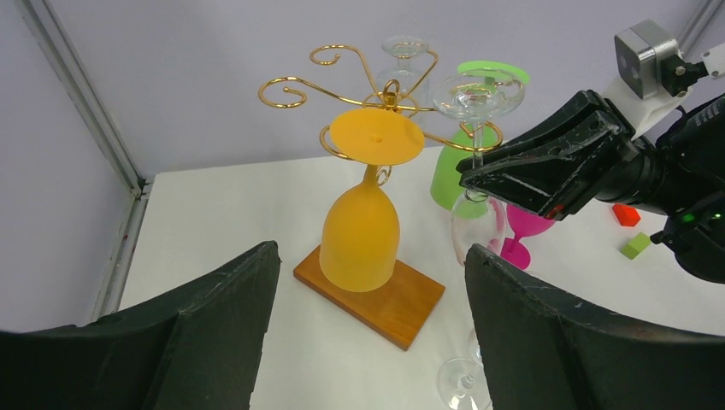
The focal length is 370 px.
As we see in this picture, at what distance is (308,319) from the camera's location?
0.551 metres

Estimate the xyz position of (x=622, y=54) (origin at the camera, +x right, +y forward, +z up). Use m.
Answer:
(0.191, 0.274, 0.113)

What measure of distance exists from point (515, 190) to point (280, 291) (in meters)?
0.398

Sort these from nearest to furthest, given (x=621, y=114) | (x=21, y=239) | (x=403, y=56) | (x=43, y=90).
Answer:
(x=621, y=114) < (x=403, y=56) < (x=21, y=239) < (x=43, y=90)

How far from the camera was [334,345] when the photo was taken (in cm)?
52.6

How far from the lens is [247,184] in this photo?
748 mm

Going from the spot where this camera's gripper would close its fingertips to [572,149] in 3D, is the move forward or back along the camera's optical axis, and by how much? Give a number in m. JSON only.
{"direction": "forward", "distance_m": 0.139}

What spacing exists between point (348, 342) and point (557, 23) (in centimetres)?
71.6

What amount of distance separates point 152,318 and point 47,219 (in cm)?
60.2

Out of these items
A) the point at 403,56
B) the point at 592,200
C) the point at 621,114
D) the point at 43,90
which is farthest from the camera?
the point at 592,200

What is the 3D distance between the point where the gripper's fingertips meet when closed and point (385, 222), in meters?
0.186

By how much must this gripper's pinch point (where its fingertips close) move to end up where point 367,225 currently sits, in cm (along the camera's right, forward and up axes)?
(-0.1, 17.7, 0.2)

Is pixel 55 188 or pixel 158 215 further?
pixel 158 215

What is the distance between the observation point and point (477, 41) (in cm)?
72.0

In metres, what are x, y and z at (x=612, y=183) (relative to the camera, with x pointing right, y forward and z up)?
(0.204, 0.307, 0.018)

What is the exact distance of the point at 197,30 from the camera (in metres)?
0.604

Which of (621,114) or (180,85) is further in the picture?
(180,85)

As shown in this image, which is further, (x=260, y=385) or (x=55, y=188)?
(x=55, y=188)

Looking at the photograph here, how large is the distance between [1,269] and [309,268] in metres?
0.376

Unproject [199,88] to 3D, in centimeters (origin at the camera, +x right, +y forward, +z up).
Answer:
(-31.0, 67.3, 21.4)

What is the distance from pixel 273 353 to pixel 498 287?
475 mm

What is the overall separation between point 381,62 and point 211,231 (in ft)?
1.467

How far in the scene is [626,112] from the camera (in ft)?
0.937

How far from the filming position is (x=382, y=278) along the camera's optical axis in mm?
364

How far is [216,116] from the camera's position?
0.720m

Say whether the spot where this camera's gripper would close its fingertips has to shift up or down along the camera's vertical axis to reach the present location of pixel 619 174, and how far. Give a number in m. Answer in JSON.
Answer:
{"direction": "up", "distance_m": 0.044}

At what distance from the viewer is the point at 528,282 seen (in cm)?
10.1
